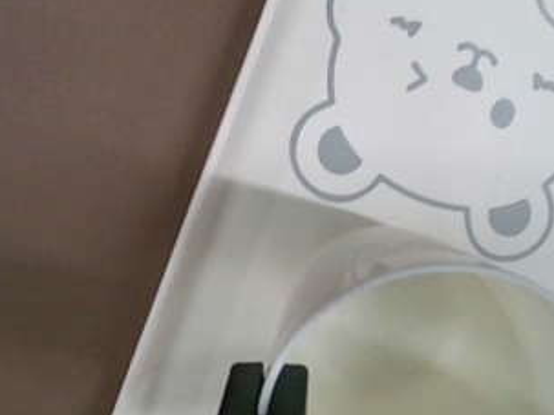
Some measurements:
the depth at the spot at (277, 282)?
22.3 cm
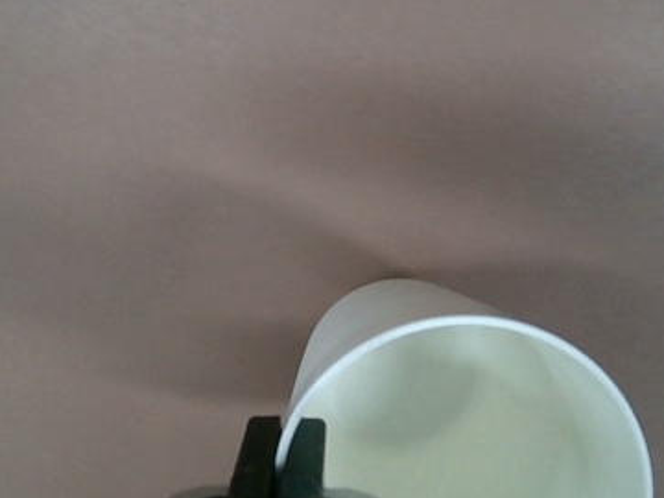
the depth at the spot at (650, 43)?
21.5 cm
